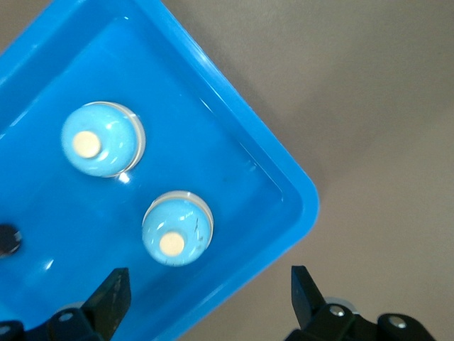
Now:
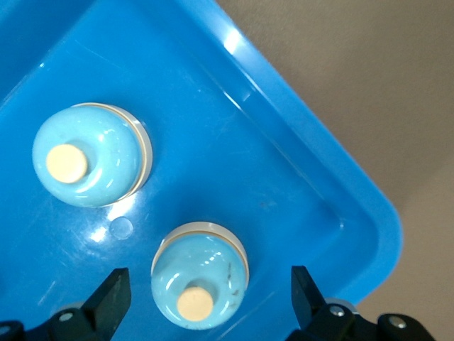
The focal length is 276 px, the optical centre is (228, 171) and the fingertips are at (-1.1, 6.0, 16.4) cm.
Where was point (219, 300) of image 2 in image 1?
[188, 242]
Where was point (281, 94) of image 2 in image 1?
[236, 103]
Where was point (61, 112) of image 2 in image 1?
[82, 108]
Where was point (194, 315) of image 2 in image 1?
[170, 251]
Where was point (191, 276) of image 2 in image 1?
[170, 226]
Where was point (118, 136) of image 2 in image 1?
[121, 126]
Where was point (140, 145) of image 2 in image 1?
[137, 133]
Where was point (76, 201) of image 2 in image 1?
[90, 171]
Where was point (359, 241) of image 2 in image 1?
[291, 208]
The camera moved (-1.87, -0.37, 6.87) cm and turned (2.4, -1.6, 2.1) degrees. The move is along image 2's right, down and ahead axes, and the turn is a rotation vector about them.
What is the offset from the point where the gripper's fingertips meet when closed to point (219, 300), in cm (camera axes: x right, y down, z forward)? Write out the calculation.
In image 1: (188, 242)
Lens distortion: small
Without the rotation = (188, 242) rotated by (-2.4, 1.6, -2.1) degrees = (198, 255)
Disparity in y = 255 - 300 = -45 px
Pixels from centre = 255 - 171 = 84 px
Depth = (focal length * move down - pixels from centre * move ahead) / disparity = (276 * (-0.37) - 84 * 6.87) / (-45) = (-102.12 - 577.08) / (-45) = -679.2 / (-45) = 15.1 cm
Right of the camera = (x - centre x) * depth / focal length = (219 - 228) * 15.1 / 276 = -0.5 cm
Down from the camera = (y - centre y) * depth / focal length = (300 - 171) * 15.1 / 276 = 7.1 cm
From the fingertips = (right, down, depth) - fingertips = (-0.5, 7.1, 15.1) - (-1.1, 6.0, 16.4) = (0.6, 1.1, -1.3) cm
Between the fingers? yes
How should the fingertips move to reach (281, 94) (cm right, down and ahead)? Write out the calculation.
In image 1: (236, 103)
Lens distortion: small
Without the rotation = (236, 103) rotated by (-2.4, 1.6, -2.1) degrees = (241, 115)
Disparity in x = 241 - 281 = -40 px
Pixels from centre = 241 - 228 = 13 px
Depth = (focal length * move right - pixels from centre * move ahead) / disparity = (276 * (-1.87) - 13 * 6.87) / (-40) = (-516.12 - 89.31) / (-40) = -605.43 / (-40) = 15.1 cm
Right of the camera = (x - centre x) * depth / focal length = (281 - 228) * 15.1 / 276 = 2.9 cm
Down from the camera = (y - centre y) * depth / focal length = (94 - 171) * 15.1 / 276 = -4.2 cm
From the fingertips = (right, down, depth) - fingertips = (2.9, -4.2, 15.1) - (-1.1, 6.0, 16.4) = (4.0, -10.2, -1.3) cm
Between the fingers? no
